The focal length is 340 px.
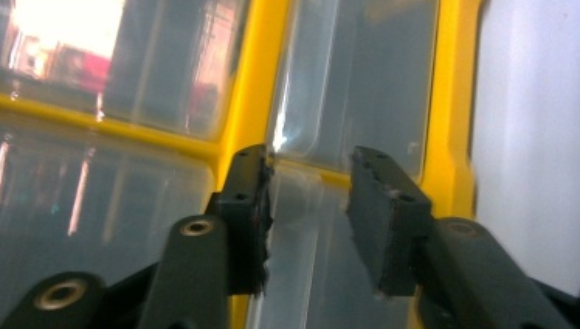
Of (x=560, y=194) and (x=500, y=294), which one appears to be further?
(x=560, y=194)

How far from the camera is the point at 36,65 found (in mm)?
85

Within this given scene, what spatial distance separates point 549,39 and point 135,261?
0.178m

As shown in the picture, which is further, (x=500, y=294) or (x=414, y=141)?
(x=414, y=141)

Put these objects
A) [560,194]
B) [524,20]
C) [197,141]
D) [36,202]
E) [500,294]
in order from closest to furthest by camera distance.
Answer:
[500,294], [36,202], [197,141], [560,194], [524,20]

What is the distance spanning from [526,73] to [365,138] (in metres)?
0.080

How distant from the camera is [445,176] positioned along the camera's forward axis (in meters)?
0.147

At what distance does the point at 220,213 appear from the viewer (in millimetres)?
73

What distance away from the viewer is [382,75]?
14.6 cm

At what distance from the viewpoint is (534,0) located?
15.3 centimetres

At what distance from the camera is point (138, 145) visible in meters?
0.096

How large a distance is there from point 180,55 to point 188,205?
0.155ft

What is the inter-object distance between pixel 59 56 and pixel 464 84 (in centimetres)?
16.0

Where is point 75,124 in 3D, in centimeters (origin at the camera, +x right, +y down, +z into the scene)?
(-5.8, -1.1, 8.8)

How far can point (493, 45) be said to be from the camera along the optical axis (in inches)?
6.52

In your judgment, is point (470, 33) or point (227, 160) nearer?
point (227, 160)

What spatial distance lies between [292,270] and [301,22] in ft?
0.273

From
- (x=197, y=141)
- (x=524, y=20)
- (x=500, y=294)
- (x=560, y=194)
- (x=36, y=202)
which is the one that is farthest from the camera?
(x=524, y=20)

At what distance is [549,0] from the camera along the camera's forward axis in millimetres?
148

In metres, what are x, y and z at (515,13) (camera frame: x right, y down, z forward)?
(0.105, -0.071, 0.160)

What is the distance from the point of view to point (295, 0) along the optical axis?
0.119 metres

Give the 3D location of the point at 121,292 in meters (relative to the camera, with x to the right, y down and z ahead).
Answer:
(-0.032, 0.024, 0.062)
